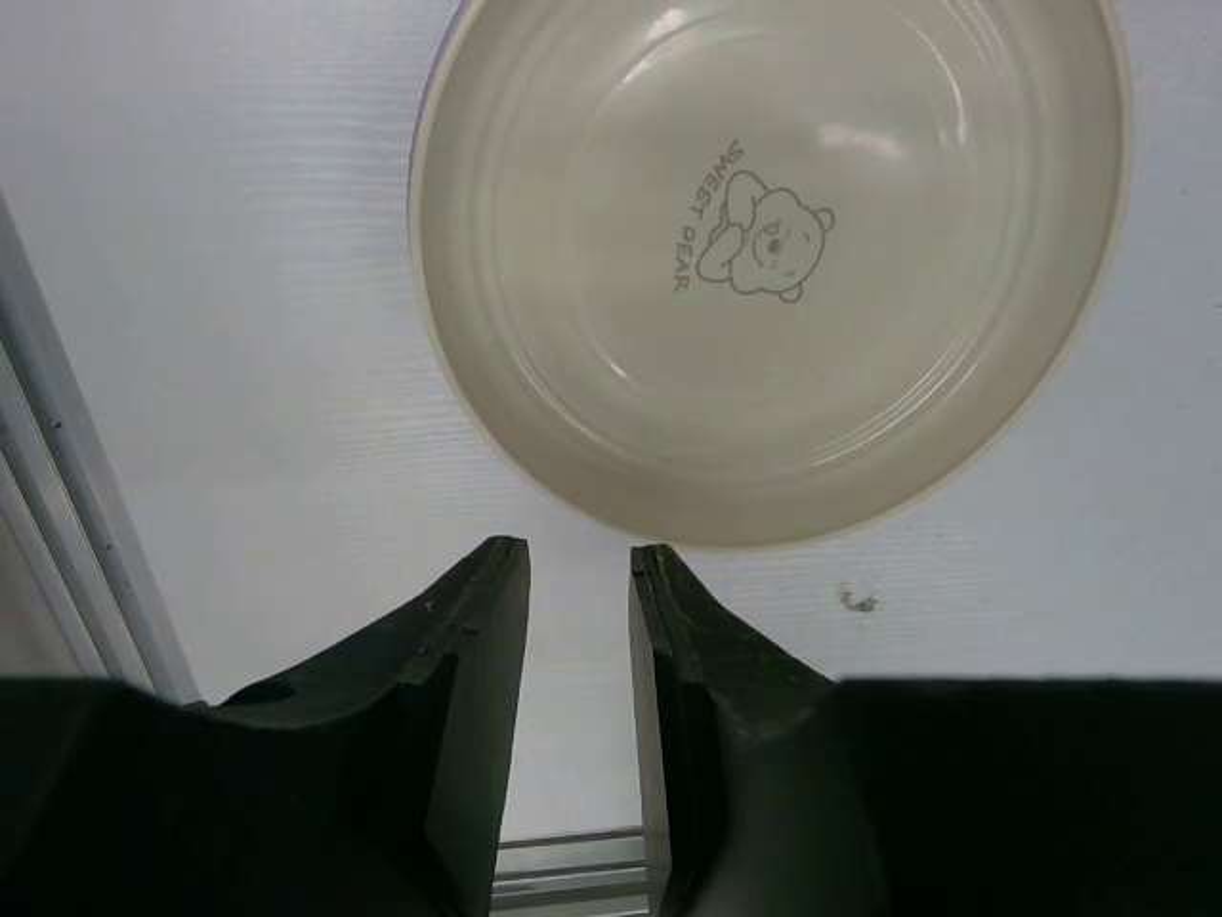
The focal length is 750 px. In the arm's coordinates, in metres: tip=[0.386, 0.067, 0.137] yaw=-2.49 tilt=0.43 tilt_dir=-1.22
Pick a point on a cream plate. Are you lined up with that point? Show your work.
Cream plate: pixel (764, 249)
Where the gripper would land: (546, 387)
Error right in the picture ≈ 0.067 m
Error up in the picture ≈ 0.041 m
Picture right, in the arm's axes = (cos(yaw), sin(yaw)) = (cos(-2.49), sin(-2.49)) = (-0.795, -0.606)
Picture up, in the arm's axes = (-sin(yaw), cos(yaw)) = (0.606, -0.795)
Move = error right × picture right + error up × picture up = 0.067 × (-0.795, -0.606) + 0.041 × (0.606, -0.795) = (-0.028, -0.073) m
New position = tip + move = (0.386, 0.067) + (-0.028, -0.073) = (0.358, -0.006) m
Distance to move = √((-0.028)² + (-0.073)²) = 0.078 m
Lined up (within 0.02 m)? 0.078 ≥ 0.02, so no
